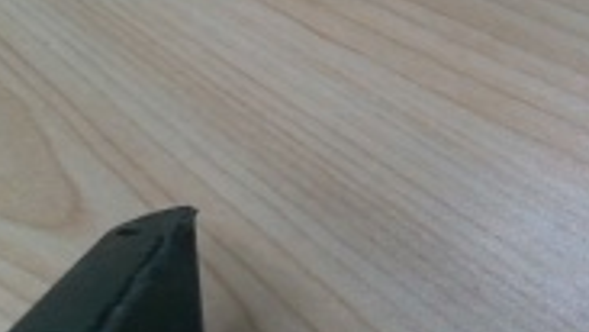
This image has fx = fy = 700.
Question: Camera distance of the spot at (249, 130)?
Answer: Roughly 12.7 centimeters from the viewpoint.

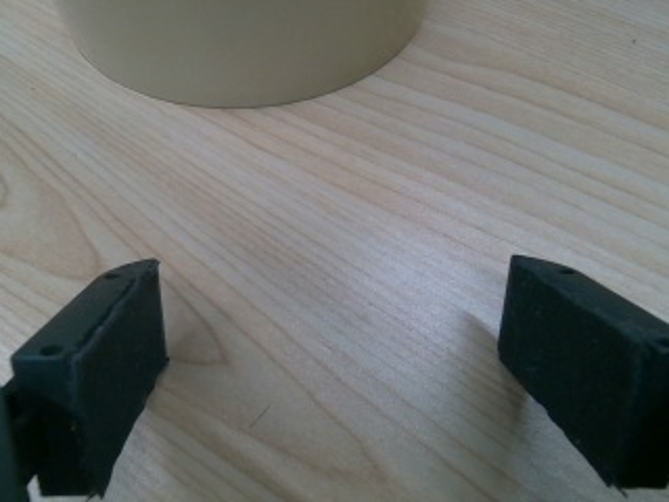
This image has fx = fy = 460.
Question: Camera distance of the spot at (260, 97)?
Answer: Roughly 13.5 centimeters from the viewpoint.

